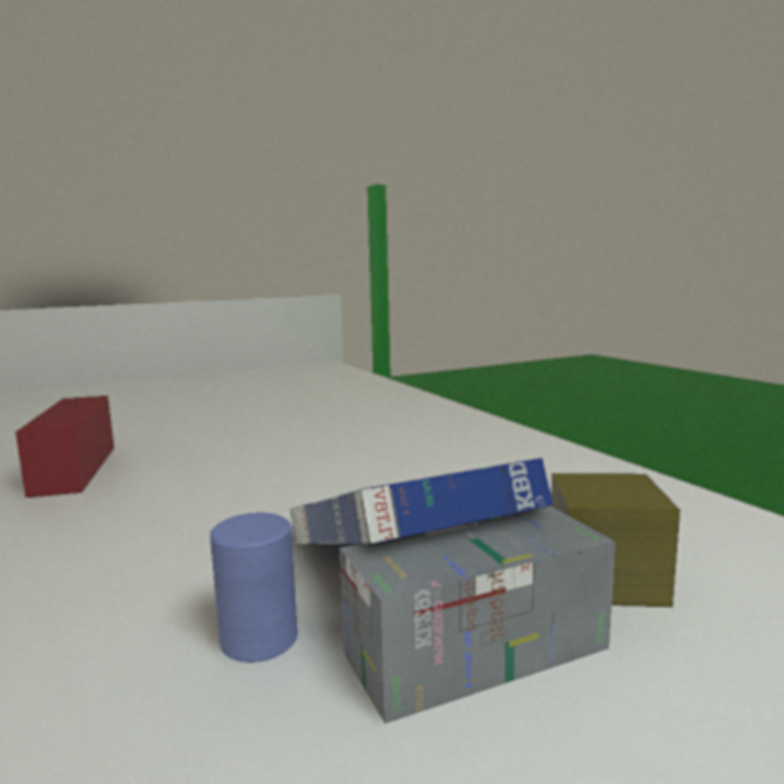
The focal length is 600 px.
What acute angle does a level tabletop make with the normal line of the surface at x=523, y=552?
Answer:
90 degrees
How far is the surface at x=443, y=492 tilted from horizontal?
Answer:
66 degrees
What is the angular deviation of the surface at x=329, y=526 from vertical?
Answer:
0 degrees
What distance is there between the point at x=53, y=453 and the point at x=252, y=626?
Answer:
243 mm
